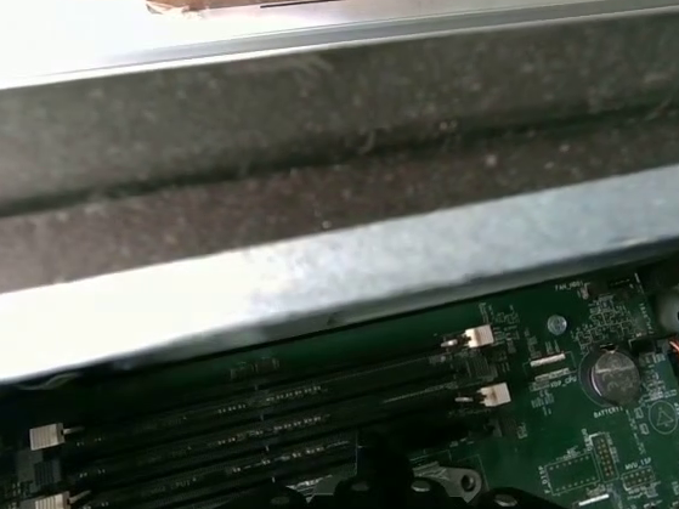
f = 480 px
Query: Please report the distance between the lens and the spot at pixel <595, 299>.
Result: The spot at pixel <595, 299> has a depth from the camera of 195 mm.
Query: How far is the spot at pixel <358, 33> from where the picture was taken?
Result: The spot at pixel <358, 33> has a depth from the camera of 237 mm.
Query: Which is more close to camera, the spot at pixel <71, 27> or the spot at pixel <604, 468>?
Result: Looking at the spot at pixel <71, 27> and the spot at pixel <604, 468>, the camera sits closer to the spot at pixel <604, 468>.
